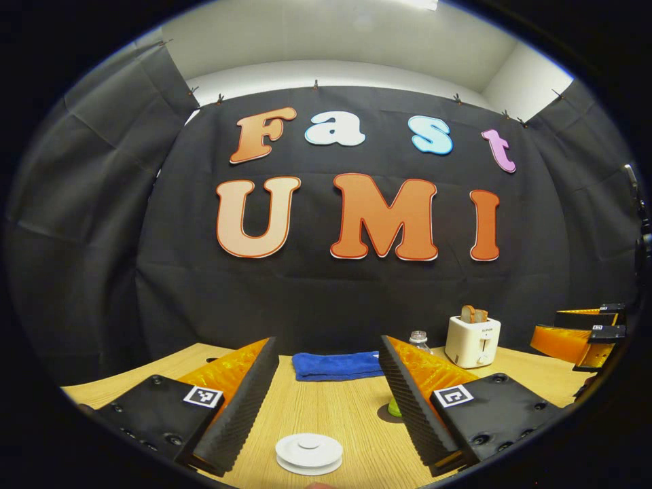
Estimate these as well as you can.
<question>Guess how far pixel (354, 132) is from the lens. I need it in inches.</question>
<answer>Close to 28.4 inches.</answer>
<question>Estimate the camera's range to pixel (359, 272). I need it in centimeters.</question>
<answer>Its depth is about 65.0 centimeters.</answer>
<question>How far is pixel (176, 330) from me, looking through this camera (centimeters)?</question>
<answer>Its depth is about 60.7 centimeters.</answer>
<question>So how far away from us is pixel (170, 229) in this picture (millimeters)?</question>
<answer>Depth: 643 millimeters.</answer>
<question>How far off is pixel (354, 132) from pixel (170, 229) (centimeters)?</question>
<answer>roughly 79.2 centimeters</answer>
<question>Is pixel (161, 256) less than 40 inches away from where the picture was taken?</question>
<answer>yes</answer>
